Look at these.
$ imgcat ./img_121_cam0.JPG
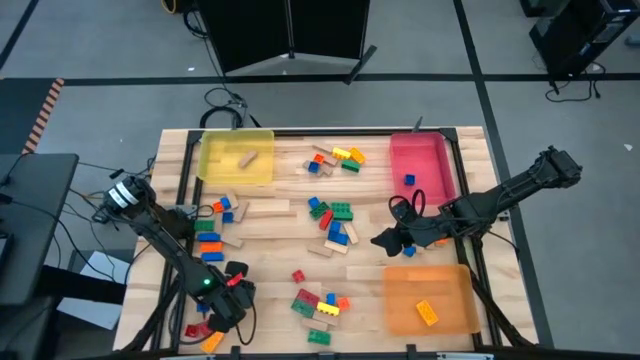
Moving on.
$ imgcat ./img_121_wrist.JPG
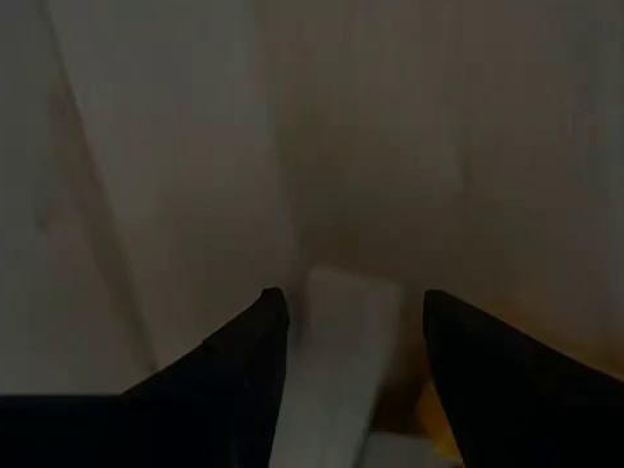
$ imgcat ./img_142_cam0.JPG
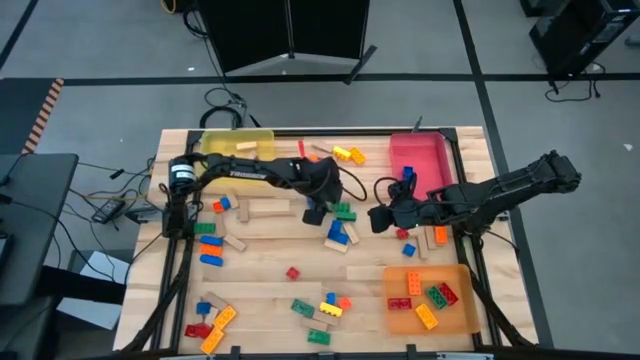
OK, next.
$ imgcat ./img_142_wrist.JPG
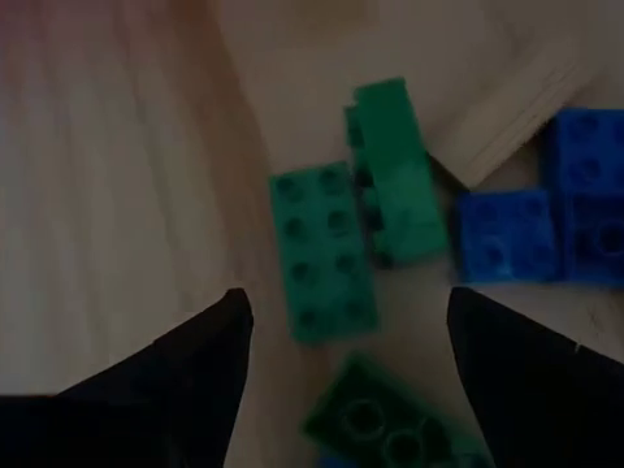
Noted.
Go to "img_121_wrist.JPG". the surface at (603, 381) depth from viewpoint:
2.4 inches
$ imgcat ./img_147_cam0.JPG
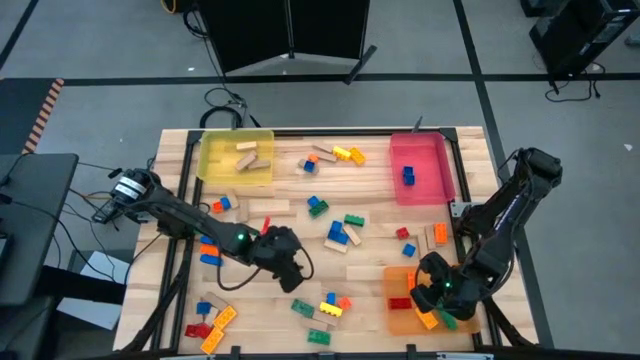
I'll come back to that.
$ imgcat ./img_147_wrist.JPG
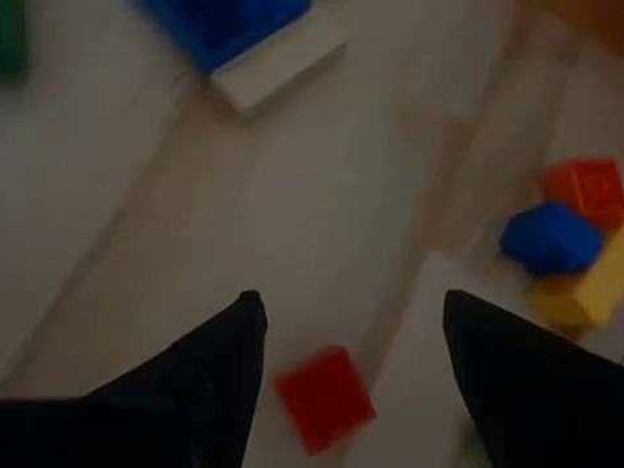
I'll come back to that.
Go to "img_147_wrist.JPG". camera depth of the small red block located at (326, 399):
6.7 inches
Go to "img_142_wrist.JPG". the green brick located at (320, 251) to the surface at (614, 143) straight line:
4.2 inches
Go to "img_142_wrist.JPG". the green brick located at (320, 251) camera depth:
5.9 inches
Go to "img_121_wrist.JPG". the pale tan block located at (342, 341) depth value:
4.7 inches
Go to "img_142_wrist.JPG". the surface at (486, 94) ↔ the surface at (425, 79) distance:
1.2 inches
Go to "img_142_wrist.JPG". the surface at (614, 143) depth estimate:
5.5 inches
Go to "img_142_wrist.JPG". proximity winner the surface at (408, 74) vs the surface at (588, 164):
the surface at (588, 164)
